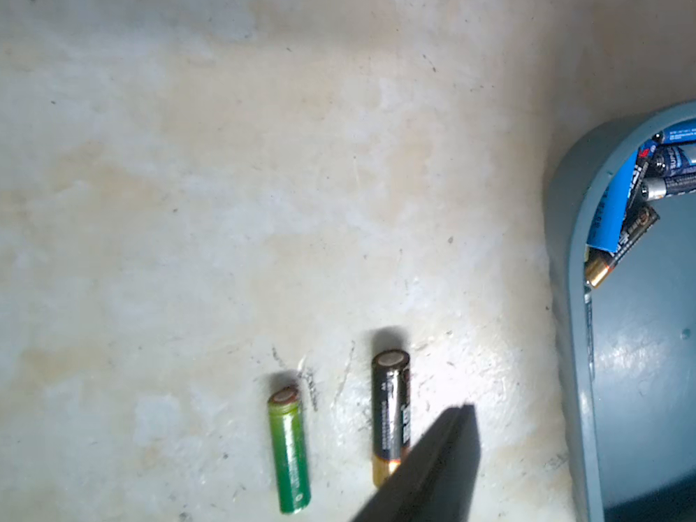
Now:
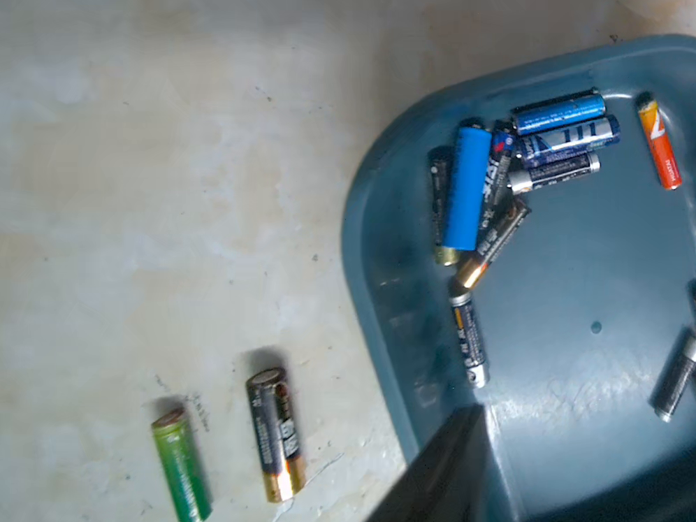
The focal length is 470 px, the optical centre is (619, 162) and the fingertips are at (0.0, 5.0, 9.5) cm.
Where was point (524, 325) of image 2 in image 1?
[628, 326]
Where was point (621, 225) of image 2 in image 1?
out of view
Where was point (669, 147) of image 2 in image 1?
out of view
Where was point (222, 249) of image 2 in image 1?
[362, 221]
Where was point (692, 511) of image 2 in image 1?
out of view
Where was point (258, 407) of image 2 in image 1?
[385, 390]
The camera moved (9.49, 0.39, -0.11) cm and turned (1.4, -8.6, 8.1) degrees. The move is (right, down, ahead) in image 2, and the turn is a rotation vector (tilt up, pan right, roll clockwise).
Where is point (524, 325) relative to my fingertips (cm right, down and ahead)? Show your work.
Same point in image 1: (628, 326)
Lens distortion: small
Corrected for the turn = (628, 326) rotated by (-1.4, 8.6, -8.1) degrees = (724, 334)
Disparity in x = 724 − 524 = 200 px
Pixels from centre = 724 − 619 = 105 px
Depth = (focal length × move right − pixels from centre × move ahead) / disparity = (470 × 9.49 − 105 × (-0.11)) / 200 = (4460.3 − (-11.55)) / 200 = 4471.85 / 200 = 22.4 cm
Right of the camera ≈ -4.5 cm
Down from the camera ≈ 7.3 cm
From the fingertips = (right, down, depth) − fingertips = (-4.5, 7.3, 22.4) − (0.0, 5.0, 9.5) = (-4.5, 2.3, 12.9) cm
Would the fingertips close on that exact spot? no
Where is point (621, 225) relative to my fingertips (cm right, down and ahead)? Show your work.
Same point in image 1: out of view, so can't triangulate
Depth by eye ≈ 24.0 cm
Right of the camera ≈ 0.1 cm
Down from the camera ≈ 3.0 cm
From the fingertips = (right, down, depth) − fingertips = (0.1, 3.0, 24.0) − (0.0, 5.0, 9.5) = (0.1, -2.0, 14.5) cm
Would the fingertips close on that exact spot? no
